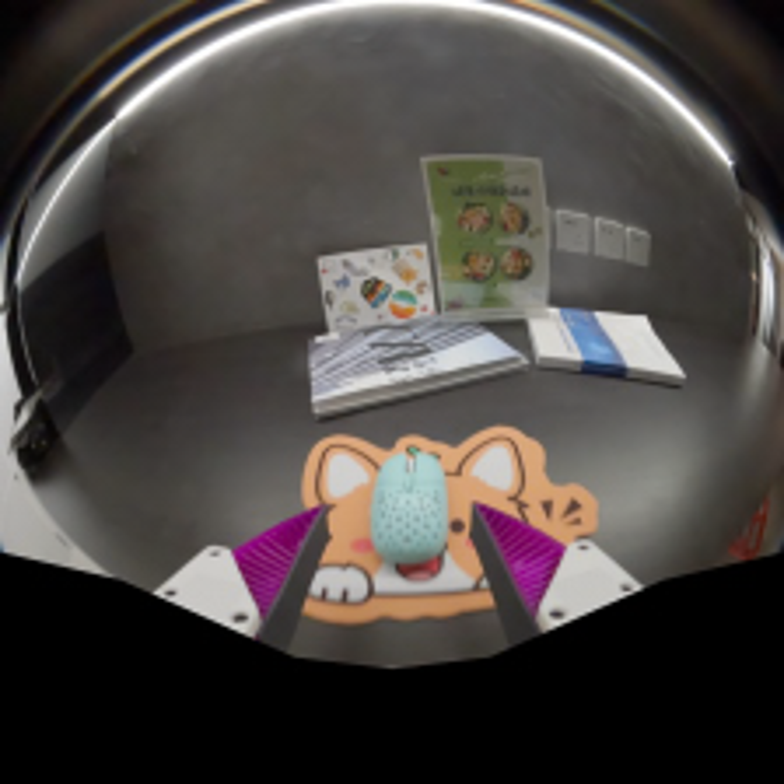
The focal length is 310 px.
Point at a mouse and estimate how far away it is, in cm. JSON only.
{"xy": [411, 512], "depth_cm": 20.1}
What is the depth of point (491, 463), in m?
0.277
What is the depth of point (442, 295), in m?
0.529
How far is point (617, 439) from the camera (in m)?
0.278
